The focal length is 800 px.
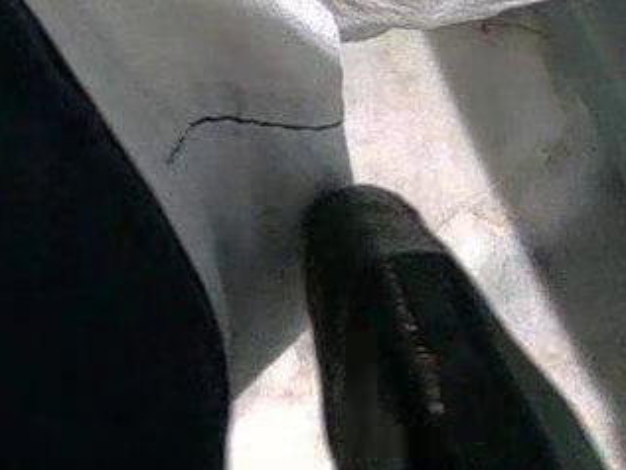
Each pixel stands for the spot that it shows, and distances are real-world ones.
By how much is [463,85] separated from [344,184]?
2.495 ft

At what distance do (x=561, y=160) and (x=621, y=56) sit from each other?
12.64 inches

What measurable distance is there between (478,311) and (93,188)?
3.8 cm

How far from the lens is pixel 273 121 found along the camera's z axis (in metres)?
0.094

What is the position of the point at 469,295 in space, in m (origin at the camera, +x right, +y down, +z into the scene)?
(0.015, 0.006, 0.080)

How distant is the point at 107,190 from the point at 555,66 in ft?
2.685

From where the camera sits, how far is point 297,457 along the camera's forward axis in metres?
0.726

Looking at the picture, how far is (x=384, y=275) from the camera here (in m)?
0.074

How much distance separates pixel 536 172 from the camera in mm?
794

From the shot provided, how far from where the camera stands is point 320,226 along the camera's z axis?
8.3 centimetres

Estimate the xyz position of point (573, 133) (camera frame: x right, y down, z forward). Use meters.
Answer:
(0.249, -0.100, 0.804)

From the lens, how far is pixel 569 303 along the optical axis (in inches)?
29.50

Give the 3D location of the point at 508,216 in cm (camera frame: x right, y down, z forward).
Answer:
(18.1, -2.0, 78.3)

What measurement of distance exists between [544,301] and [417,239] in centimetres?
70.0

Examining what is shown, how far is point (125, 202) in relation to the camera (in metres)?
0.075

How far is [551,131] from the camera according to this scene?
2.650 feet

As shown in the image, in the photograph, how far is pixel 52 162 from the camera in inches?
2.81
